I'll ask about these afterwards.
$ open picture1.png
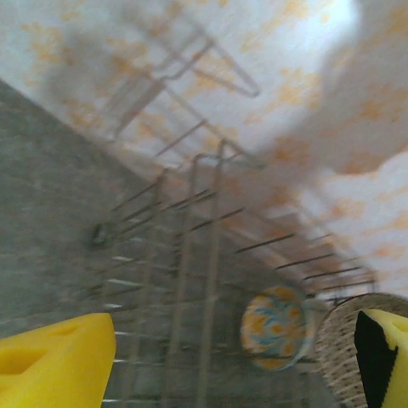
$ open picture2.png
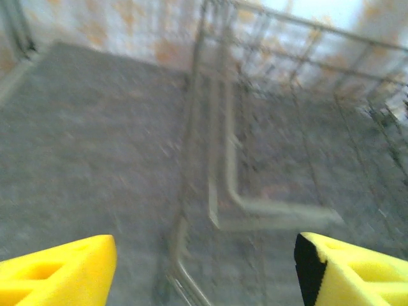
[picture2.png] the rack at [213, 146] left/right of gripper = right
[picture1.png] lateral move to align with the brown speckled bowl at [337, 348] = 10.4 centimeters to the right
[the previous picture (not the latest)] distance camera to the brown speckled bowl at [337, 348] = 33.5 centimeters
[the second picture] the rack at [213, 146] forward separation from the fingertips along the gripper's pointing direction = 33.8 centimeters
